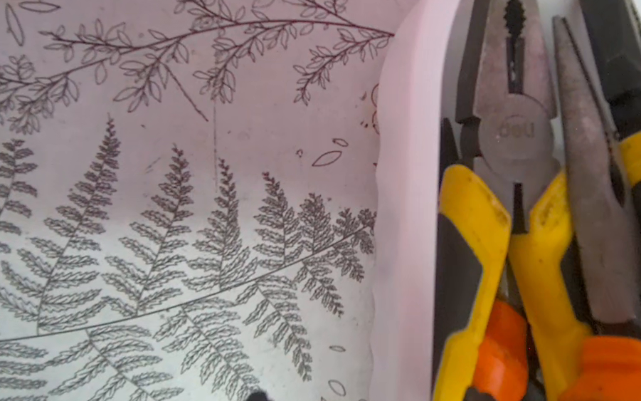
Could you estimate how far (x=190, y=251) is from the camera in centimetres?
14.9

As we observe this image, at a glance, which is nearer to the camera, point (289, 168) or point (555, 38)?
point (555, 38)

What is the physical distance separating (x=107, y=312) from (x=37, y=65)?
0.066 m

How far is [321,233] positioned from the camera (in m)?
0.153

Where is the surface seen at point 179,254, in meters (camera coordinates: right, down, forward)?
(-0.040, 0.014, 0.149)

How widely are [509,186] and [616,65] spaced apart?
0.148 feet

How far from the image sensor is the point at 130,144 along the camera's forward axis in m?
0.142

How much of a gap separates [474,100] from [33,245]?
123mm

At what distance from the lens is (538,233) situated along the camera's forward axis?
0.368 ft

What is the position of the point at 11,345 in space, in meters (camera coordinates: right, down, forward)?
(-0.082, 0.035, 0.148)

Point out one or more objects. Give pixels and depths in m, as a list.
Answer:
- pliers (516, 138): 0.113 m

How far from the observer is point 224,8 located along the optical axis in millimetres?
138

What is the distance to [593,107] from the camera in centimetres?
11.1

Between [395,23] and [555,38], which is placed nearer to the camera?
[555,38]

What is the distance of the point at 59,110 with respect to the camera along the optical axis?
0.138 meters

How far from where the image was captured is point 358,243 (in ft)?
0.509

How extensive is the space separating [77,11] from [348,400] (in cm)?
13.5
